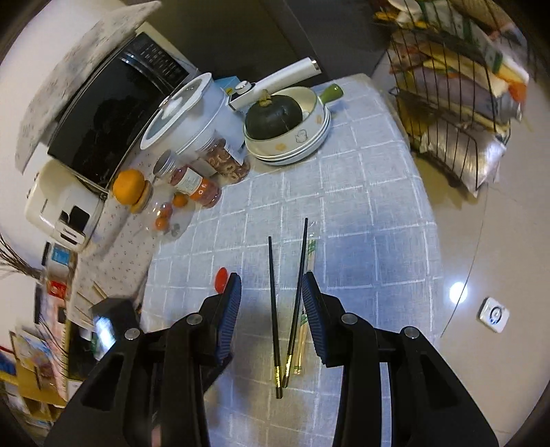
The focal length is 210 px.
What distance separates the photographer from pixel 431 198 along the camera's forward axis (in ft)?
1.437

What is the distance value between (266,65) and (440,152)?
22.75 inches

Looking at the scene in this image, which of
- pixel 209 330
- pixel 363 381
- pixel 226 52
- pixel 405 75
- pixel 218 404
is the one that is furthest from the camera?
pixel 226 52

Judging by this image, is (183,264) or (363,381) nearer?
(363,381)

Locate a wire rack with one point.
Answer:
(457, 103)

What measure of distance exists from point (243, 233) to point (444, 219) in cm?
48.9

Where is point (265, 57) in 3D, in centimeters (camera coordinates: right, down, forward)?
(-1.9, -54.0, 51.4)

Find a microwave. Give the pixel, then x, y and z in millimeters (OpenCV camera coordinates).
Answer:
(113,113), at (-434, -314, 400)

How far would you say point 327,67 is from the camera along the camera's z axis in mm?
475

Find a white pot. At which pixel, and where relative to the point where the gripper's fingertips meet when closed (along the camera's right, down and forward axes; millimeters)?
(193, 113), offset (-148, -251, 209)

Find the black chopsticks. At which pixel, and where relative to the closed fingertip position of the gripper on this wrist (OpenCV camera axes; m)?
(272, 296), offset (0.001, 0.062, 0.164)

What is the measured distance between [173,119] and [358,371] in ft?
1.413

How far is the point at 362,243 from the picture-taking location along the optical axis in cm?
25.8

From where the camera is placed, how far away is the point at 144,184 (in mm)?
393

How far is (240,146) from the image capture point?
17.50 inches

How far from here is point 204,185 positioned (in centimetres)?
40.2

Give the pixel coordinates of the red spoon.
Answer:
[222,277]

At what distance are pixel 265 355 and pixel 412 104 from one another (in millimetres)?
584

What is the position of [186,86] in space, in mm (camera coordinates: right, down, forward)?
(-208, -346, 406)

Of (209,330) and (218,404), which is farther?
(218,404)

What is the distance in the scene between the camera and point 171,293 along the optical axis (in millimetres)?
409

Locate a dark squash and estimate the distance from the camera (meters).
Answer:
[275, 115], 0.300 meters

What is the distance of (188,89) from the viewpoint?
1.277ft
